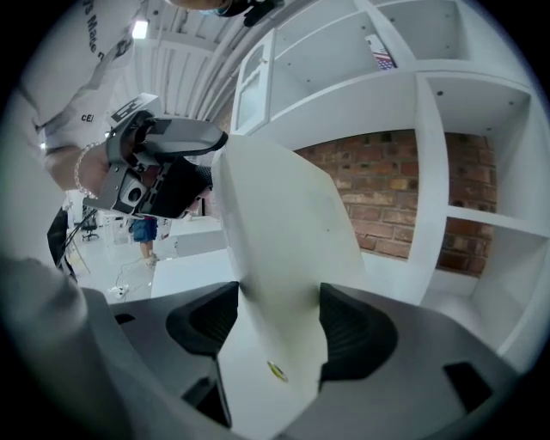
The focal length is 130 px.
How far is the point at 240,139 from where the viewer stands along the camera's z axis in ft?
0.336

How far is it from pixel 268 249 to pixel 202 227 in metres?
1.347

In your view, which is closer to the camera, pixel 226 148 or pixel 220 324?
pixel 220 324

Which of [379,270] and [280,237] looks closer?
[280,237]

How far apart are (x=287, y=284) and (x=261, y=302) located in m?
0.022

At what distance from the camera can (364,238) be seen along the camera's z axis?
1.463ft

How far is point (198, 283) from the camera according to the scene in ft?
1.152

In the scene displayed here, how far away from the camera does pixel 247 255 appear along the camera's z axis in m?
0.081

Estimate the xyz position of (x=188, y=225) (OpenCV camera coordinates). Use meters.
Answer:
(-0.961, 0.058, 1.263)

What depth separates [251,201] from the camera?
0.301ft

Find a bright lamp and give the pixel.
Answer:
(140, 28)

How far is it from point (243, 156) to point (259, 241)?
69 mm

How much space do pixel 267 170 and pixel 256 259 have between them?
7.3 cm

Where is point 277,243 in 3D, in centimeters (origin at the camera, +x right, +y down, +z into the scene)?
(0.1, 1.7, 9.3)

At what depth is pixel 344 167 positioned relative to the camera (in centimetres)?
48.3

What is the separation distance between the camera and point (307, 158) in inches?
24.24

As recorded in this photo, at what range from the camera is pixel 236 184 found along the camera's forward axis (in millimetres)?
88
